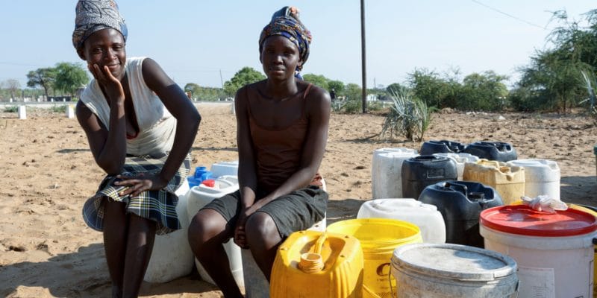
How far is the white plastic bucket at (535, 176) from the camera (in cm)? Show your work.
Endpoints: (508, 162), (556, 162)
Physical size ≈ 31.4 cm
Apparent size = 556 - 508 = 48 px
Focal length ≈ 480 px
Depth = focal length × physical size / apparent size = 480 × 31.4 / 48 = 314.0 cm
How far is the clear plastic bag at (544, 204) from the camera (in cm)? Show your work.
Endpoints: (521, 200), (568, 206)
Physical size ≈ 19.7 cm
Apparent size = √((568 - 521)² + (206 - 200)²) = 47 px
Depth = focal length × physical size / apparent size = 480 × 19.7 / 47 = 201.2 cm
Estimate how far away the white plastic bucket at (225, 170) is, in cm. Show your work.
Endpoints: (209, 170), (238, 167)
Physical size ≈ 19.5 cm
Apparent size = √((238 - 209)² + (170 - 167)²) = 29 px
Depth = focal length × physical size / apparent size = 480 × 19.5 / 29 = 322.8 cm
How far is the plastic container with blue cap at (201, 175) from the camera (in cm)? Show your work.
Endpoints: (188, 184), (212, 172)
Physical size ≈ 17.5 cm
Apparent size = √((212 - 188)² + (184 - 172)²) = 27 px
Depth = focal length × physical size / apparent size = 480 × 17.5 / 27 = 311.1 cm
